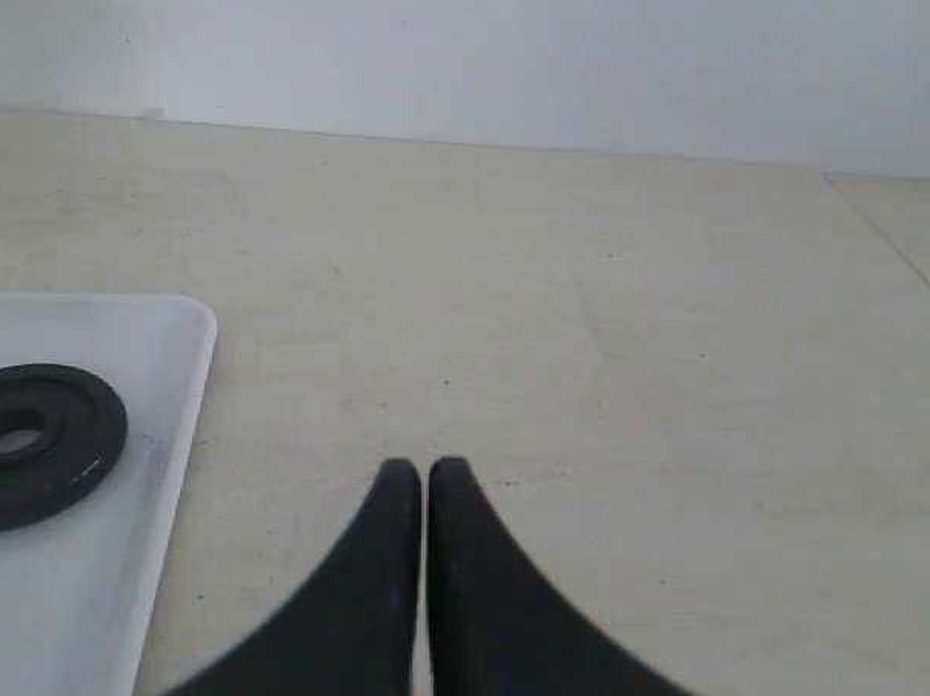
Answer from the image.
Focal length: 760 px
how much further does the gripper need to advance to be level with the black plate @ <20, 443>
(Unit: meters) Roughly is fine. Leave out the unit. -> 0.20
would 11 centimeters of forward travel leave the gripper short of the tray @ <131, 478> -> yes
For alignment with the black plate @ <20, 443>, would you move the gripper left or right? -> left
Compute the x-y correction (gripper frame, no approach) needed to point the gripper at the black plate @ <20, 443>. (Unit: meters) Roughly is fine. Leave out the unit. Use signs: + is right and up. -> [-0.18, -0.11]
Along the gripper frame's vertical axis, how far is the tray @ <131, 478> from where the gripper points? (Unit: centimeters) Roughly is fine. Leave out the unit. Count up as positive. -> -12
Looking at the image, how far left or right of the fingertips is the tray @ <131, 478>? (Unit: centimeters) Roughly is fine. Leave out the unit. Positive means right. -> -13
